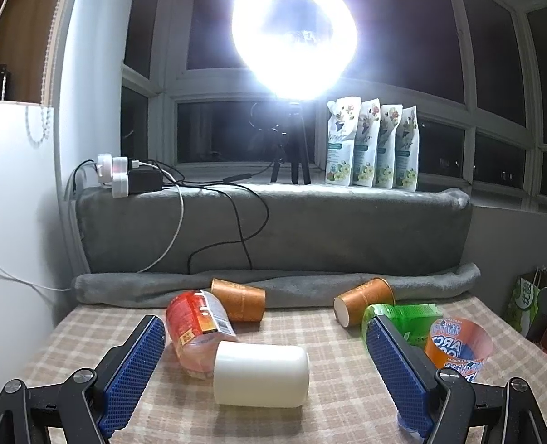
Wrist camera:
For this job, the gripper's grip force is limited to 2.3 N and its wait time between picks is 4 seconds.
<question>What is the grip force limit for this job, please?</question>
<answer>2.3 N</answer>
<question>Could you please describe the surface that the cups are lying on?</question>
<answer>A pale checked cloth</answer>
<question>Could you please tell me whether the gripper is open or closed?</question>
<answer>It is open.</answer>
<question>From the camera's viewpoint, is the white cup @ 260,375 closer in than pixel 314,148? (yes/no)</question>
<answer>Yes</answer>
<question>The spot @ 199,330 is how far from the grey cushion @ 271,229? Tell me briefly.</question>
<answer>I get 24.6 cm.</answer>
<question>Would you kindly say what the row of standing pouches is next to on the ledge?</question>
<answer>The pouches are next to the bright lamp on its black tripod.</answer>
